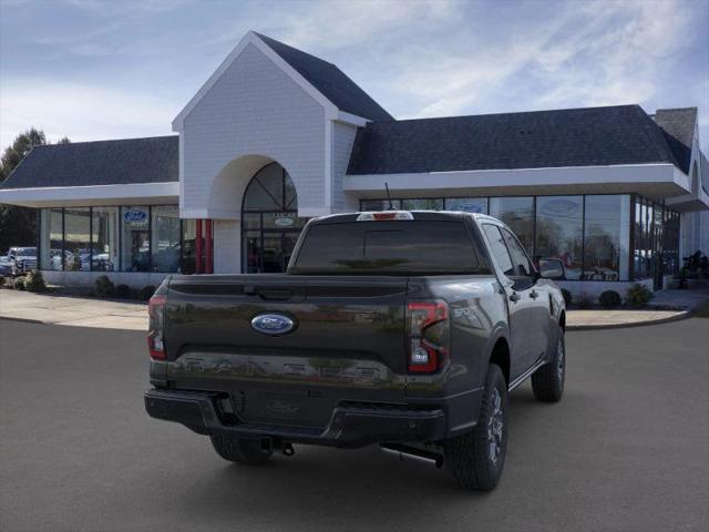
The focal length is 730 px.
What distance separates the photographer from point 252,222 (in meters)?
26.0

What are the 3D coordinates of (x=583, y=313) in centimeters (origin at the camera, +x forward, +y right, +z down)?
(1870, 583, 120)

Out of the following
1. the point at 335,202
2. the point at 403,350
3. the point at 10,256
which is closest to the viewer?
the point at 403,350

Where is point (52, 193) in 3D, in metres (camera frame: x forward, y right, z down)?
(27.94, -11.49, -2.76)

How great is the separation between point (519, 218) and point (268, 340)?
19.1 meters

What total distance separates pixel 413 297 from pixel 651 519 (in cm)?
211

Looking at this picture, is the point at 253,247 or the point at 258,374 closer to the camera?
the point at 258,374

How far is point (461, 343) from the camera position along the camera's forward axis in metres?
4.57

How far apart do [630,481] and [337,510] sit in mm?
2213

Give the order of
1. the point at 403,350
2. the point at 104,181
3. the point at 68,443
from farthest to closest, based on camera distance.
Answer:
the point at 104,181
the point at 68,443
the point at 403,350

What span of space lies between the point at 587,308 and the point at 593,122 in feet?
17.8

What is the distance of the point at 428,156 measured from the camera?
73.9ft

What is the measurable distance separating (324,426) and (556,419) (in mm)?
3655

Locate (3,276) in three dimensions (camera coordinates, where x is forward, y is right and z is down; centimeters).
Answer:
(3120, -1490, 45)

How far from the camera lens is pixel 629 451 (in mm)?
6195

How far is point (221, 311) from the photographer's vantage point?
4.77 meters

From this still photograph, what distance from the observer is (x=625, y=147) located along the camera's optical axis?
796 inches

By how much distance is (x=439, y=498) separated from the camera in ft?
16.7

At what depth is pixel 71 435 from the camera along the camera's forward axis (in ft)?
22.5

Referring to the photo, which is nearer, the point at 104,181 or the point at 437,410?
the point at 437,410

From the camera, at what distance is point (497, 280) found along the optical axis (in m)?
5.73

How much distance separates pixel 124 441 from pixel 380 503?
2781 mm

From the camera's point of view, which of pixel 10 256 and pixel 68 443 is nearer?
pixel 68 443
